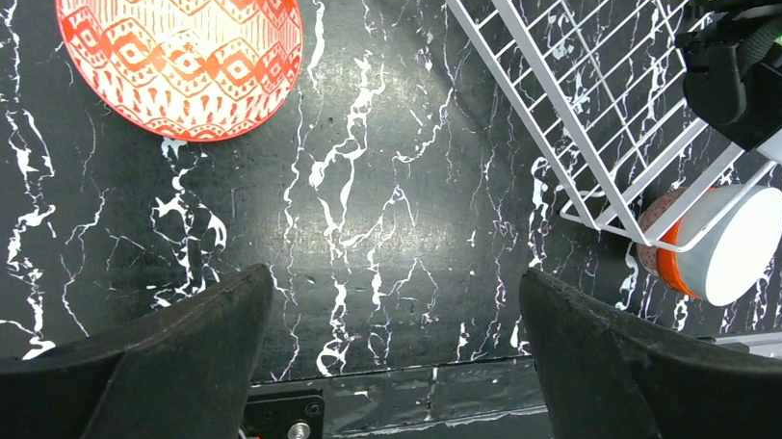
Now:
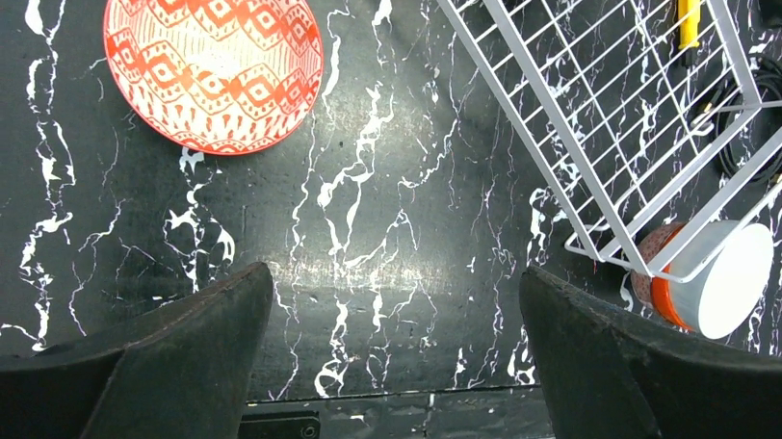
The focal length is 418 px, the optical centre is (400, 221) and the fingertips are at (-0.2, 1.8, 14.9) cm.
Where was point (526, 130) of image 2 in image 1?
[516, 95]
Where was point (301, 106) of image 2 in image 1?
[283, 84]
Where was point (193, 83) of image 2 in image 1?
[165, 63]
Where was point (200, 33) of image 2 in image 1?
[169, 7]
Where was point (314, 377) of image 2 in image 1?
[316, 357]
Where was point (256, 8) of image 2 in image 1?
out of view
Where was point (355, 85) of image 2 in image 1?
[343, 55]
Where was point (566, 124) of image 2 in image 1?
[557, 87]
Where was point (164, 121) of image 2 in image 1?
[135, 108]
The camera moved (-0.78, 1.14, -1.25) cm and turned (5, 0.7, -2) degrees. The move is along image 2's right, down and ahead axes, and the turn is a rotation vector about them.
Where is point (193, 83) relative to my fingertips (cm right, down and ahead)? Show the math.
Match in image 1: (165, 63)
Lens distortion: small
Without the rotation = (165, 63) rotated by (-5, -0.7, 2) degrees = (170, 95)
Shift in x = 170 - 193 = -23 px
Pixels from centre = 170 - 400 = -230 px
Depth = (focal length · move right - pixels from centre · move ahead) / shift = (418 · (-0.78) - (-230) · (-1.25)) / (-23) = (-326.04 - 287.5) / (-23) = -613.54 / (-23) = 26.7 cm
Right of the camera ≈ -13.4 cm
Down from the camera ≈ -8.9 cm
Offset = (right, down, depth) - fingertips = (-13.4, -8.9, 26.7) - (-0.2, 1.8, 14.9) = (-13.2, -10.7, 11.8) cm
Between the fingers? no
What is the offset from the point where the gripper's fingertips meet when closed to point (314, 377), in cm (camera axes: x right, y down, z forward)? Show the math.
Match in image 1: (316, 357)
Lens distortion: small
Without the rotation = (316, 357) rotated by (-5, -0.7, 2) degrees = (302, 396)
Shift in y = 396 - 377 = 19 px
Pixels from centre = 396 - 221 = 175 px
Depth = (focal length · move down - pixels from centre · move ahead) / shift = (418 · 1.14 - 175 · (-1.25)) / 19 = (476.52 - (-218.75)) / 19 = 695.27 / 19 = 36.6 cm
Right of the camera ≈ -7.6 cm
Down from the camera ≈ 13.8 cm
Offset = (right, down, depth) - fingertips = (-7.6, 13.8, 36.6) - (-0.2, 1.8, 14.9) = (-7.4, 12.0, 21.7) cm
Between the fingers? no
